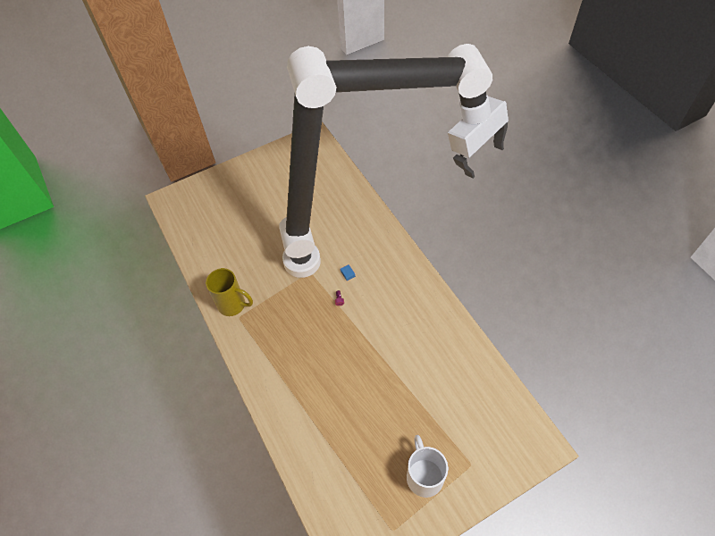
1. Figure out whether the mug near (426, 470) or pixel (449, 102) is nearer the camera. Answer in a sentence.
Comparing how far pixel (449, 102) and the mug near (426, 470) are from the camera, the nearer is the mug near (426, 470).
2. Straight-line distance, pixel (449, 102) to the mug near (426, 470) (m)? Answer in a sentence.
The Euclidean distance from pixel (449, 102) to the mug near (426, 470) measures 2.01 m.
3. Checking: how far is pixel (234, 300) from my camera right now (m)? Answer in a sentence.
Pixel (234, 300) appears at a camera distance of 1.38 m.
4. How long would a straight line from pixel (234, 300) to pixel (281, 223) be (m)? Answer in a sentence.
From pixel (234, 300) to pixel (281, 223) it is 0.21 m.
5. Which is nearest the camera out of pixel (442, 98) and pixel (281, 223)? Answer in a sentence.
Of pixel (442, 98) and pixel (281, 223), the camera is closer to pixel (281, 223).
